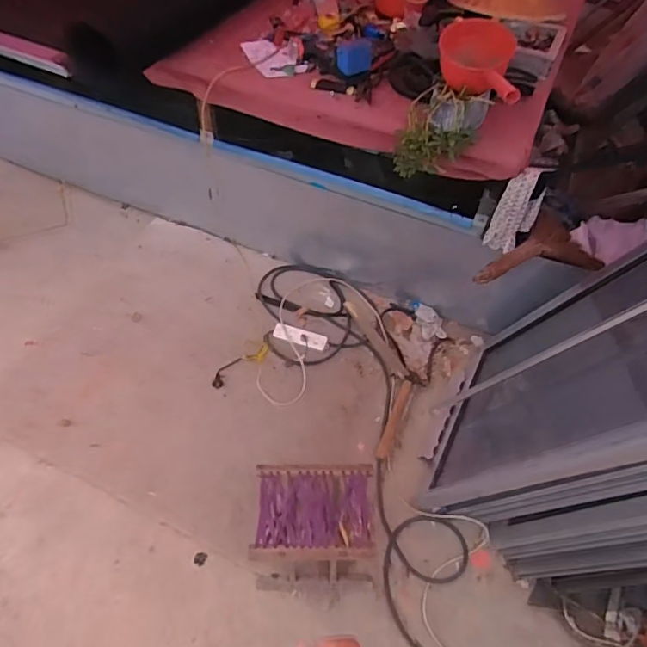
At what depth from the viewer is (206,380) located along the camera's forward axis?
1713 millimetres

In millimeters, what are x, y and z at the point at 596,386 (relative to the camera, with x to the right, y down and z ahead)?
(760, 176, 1463)

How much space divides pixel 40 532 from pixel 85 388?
42.9 cm

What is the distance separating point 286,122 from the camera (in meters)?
1.55

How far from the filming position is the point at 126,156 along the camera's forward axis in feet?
6.79

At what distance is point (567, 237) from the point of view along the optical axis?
185.7 centimetres

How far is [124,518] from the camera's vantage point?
1.46 meters

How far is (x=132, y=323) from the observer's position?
183.9 centimetres

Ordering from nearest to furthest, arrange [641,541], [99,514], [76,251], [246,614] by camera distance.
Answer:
[641,541] < [246,614] < [99,514] < [76,251]

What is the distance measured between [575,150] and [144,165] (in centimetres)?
198.8

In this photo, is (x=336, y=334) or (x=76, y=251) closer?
(x=336, y=334)

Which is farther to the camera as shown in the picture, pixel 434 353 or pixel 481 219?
pixel 434 353

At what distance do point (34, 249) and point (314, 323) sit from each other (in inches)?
45.51

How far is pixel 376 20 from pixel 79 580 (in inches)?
73.53

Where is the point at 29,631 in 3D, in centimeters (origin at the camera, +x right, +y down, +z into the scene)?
(-71.7, 75.2, 128.3)

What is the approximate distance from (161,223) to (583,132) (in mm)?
2007

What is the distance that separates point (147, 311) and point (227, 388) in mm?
439

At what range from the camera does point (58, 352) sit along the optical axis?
68.68 inches

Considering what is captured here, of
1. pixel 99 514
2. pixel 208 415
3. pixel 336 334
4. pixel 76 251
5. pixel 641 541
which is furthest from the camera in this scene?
pixel 76 251

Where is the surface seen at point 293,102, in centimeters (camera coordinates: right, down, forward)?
(-8.5, -63.2, 150.6)

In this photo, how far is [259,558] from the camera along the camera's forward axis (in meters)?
1.18

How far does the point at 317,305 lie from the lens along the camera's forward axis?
1890mm
